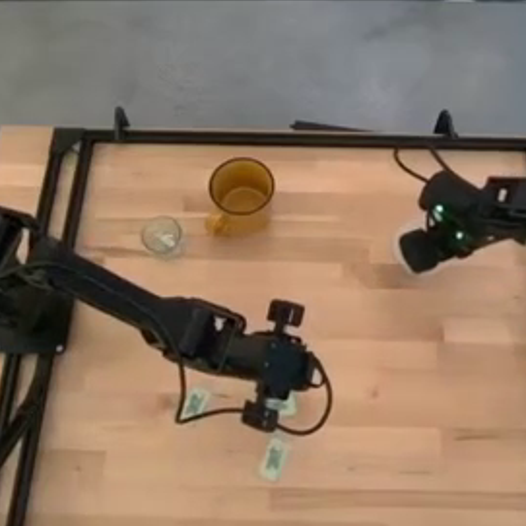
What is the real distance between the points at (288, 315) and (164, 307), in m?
0.201
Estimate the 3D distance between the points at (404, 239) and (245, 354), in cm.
33.2
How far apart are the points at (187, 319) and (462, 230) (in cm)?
42.0
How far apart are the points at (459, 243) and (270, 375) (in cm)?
36.9
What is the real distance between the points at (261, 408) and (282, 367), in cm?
13.4
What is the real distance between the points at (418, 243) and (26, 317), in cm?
58.8
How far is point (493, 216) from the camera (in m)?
0.854
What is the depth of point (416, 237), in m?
0.934
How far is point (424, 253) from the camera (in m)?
0.933
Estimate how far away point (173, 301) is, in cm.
73.7
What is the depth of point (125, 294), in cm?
70.9
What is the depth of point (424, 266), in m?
0.932
